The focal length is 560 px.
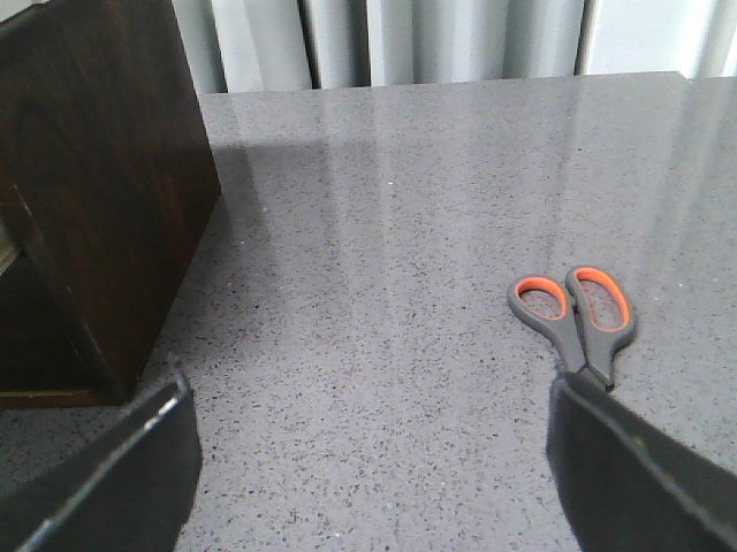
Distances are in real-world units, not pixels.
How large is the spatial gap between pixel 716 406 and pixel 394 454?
18.1 centimetres

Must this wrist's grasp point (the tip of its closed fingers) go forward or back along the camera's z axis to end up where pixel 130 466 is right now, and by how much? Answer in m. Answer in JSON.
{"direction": "back", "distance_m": 0.031}

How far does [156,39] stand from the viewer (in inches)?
15.63

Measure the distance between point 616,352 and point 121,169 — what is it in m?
0.320

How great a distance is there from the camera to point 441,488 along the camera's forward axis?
288mm

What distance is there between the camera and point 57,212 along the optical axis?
27.5 cm

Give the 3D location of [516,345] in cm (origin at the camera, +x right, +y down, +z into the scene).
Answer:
(9.1, 5.2, 36.0)

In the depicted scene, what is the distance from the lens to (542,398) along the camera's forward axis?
0.327 m

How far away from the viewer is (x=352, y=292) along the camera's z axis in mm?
410

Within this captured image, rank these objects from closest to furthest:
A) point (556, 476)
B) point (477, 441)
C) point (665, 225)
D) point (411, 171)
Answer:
point (556, 476) → point (477, 441) → point (665, 225) → point (411, 171)

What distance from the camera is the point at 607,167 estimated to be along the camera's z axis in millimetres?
524

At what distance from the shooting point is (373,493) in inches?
11.32

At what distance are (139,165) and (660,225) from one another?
0.387 m

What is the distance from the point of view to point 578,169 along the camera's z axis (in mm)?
525

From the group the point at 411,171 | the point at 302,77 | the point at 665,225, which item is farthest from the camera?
the point at 302,77

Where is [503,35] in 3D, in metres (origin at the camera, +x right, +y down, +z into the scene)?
(0.159, -0.279, 0.692)

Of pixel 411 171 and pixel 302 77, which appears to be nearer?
pixel 411 171

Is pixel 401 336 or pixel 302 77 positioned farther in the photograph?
pixel 302 77

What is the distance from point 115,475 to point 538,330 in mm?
318

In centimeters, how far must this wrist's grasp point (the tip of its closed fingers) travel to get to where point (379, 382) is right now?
23.0

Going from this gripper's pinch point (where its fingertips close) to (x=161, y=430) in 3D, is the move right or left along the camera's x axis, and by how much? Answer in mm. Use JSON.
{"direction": "left", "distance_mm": 37}

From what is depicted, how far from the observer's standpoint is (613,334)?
1.142ft

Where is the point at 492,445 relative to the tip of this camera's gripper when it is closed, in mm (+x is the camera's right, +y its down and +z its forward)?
(64, 66, 188)

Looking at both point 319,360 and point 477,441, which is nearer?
point 477,441

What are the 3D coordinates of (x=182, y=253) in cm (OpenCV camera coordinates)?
(-14.6, -0.8, 43.4)

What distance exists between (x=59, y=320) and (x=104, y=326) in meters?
0.024

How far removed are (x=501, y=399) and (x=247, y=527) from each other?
153 mm
